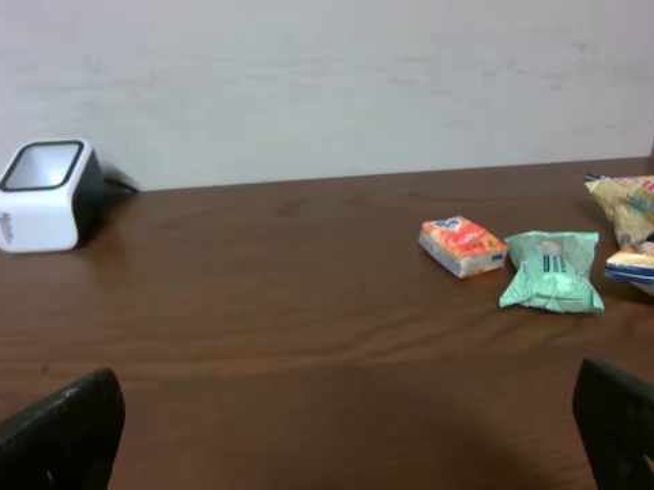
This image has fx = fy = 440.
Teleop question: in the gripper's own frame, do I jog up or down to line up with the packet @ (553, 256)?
You'd move down.

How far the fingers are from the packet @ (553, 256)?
I'd put it at 13.5 in.

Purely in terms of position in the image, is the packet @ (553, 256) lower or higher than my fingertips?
The packet @ (553, 256) is higher in the image.

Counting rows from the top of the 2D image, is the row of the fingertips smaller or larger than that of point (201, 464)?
The row number is smaller for the fingertips.

